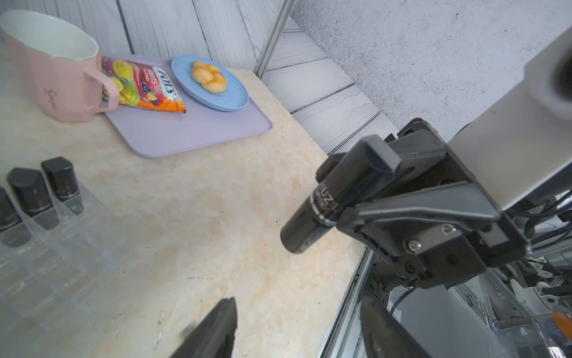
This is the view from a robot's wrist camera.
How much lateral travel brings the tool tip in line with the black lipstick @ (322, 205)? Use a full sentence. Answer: The lateral shift required before the jaws line up with the black lipstick @ (322, 205) is 1.4 centimeters right.
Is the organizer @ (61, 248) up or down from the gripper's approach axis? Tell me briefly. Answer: Move the gripper down.
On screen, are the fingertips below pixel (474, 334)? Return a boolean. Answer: False.
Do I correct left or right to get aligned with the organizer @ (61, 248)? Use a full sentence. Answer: To center on the organizer @ (61, 248), the arm must translate left.
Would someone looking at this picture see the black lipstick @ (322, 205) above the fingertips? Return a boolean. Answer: True.
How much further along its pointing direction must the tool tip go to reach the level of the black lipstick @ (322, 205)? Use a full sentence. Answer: The forward distance from the fingertips along the approach axis to the black lipstick @ (322, 205) is 2.1 centimeters.
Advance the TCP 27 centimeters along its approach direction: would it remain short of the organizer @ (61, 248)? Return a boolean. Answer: False
